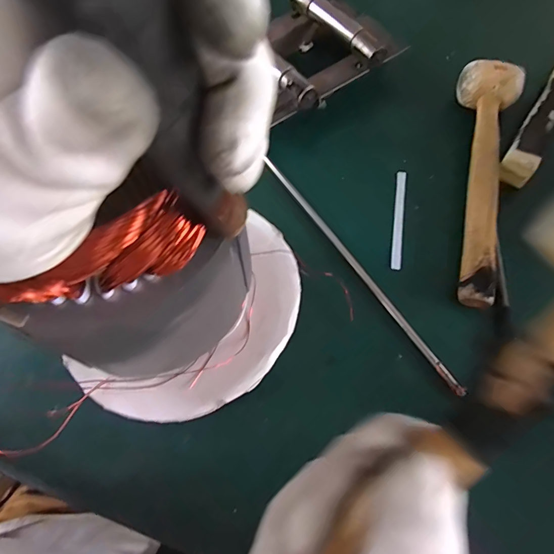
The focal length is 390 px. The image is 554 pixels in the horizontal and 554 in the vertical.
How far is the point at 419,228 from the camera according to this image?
358 mm

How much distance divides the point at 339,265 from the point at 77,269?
232mm

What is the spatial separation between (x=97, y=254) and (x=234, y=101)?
98mm

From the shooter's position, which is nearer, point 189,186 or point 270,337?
point 189,186

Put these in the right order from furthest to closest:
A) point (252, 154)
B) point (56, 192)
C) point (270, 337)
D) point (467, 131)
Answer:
point (467, 131)
point (270, 337)
point (252, 154)
point (56, 192)

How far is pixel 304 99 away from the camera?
14.93 inches

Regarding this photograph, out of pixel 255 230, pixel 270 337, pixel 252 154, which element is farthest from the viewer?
pixel 255 230

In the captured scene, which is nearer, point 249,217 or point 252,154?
point 252,154

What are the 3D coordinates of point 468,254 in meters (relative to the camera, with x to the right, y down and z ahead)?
(0.162, -0.019, 0.327)

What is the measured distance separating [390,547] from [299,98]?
36.0 centimetres

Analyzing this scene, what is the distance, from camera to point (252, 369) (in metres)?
0.29

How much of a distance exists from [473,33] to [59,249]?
1.848 ft

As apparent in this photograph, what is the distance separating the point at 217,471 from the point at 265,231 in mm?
198

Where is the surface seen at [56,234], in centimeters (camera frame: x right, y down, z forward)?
(-5.7, -1.1, 10.1)

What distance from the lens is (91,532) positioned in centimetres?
37.7

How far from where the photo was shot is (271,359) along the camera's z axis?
0.30 meters

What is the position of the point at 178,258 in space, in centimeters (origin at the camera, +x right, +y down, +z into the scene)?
(-4.5, -0.9, 17.8)

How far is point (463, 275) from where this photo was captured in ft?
1.05

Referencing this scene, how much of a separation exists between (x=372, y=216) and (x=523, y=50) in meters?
0.30

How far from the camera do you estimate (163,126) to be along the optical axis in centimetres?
9.7

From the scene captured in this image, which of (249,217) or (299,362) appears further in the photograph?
(249,217)

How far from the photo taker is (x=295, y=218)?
35.8 centimetres

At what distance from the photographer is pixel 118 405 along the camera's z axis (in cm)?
29.4
